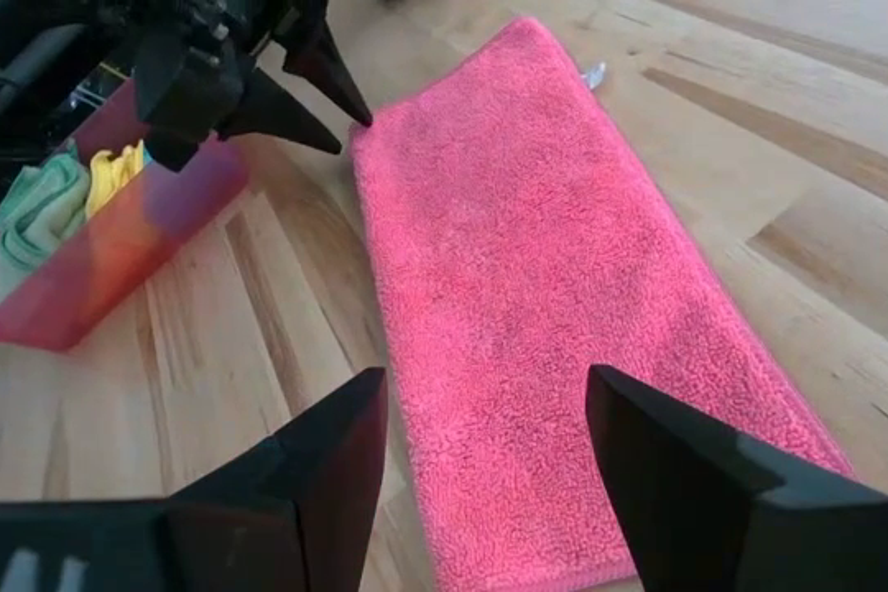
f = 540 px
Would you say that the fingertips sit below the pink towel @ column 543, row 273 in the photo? Yes
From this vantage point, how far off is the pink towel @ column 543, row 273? Roughly 25.6cm
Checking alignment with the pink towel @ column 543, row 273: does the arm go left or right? Right
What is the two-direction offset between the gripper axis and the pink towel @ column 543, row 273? Right: 3.8cm, down: 2.3cm
